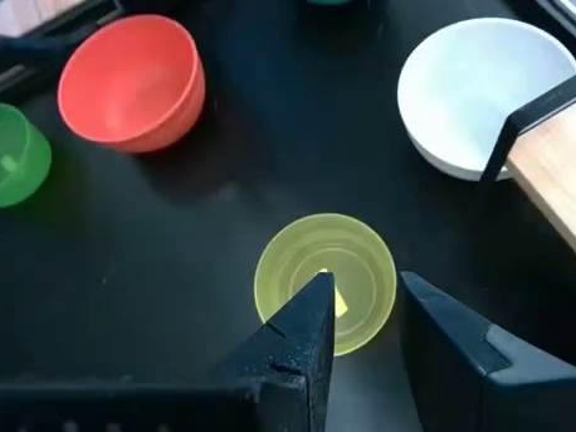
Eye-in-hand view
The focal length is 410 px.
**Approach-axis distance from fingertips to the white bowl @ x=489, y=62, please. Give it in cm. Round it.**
31 centimeters in the pointing direction.

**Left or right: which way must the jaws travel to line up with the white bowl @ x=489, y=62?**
From what I can see, right.

